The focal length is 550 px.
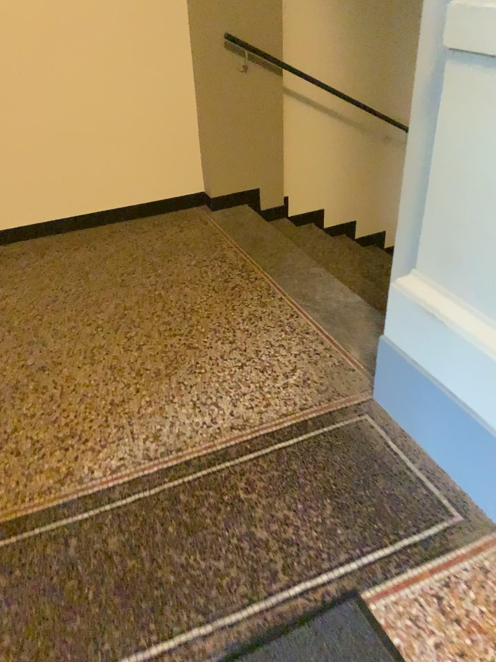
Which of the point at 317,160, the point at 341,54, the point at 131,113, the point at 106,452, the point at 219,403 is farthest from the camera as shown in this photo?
the point at 317,160

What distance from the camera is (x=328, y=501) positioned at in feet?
5.52

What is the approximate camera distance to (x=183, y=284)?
2.87 m

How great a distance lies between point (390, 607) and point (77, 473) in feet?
3.45

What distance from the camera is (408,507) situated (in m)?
1.65

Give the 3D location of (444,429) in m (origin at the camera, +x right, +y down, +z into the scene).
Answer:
(0.61, 0.32, 1.69)

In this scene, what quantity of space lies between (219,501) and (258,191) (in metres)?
2.54

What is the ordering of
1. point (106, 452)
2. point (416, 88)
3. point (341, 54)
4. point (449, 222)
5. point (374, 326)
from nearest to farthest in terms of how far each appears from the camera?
point (449, 222)
point (416, 88)
point (106, 452)
point (374, 326)
point (341, 54)

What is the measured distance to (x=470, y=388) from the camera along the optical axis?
155 centimetres

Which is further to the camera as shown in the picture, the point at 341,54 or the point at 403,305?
the point at 341,54

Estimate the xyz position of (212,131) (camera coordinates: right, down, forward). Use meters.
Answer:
(-0.22, -1.19, 3.41)

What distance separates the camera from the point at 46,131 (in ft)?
10.3

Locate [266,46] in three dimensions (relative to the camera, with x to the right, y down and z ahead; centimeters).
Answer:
(12, -169, 334)

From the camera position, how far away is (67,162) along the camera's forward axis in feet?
10.7

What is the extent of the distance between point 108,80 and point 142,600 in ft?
9.03

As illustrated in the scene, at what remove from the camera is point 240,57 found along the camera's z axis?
3252mm

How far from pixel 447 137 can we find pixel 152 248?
2.08 metres

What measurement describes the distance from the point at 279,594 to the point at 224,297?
1565mm

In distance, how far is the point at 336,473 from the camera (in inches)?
69.7

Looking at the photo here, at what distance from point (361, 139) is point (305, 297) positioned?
6.33 feet

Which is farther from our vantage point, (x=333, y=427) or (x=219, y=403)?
(x=219, y=403)

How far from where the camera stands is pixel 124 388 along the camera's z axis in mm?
2195

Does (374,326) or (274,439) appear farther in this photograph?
(374,326)
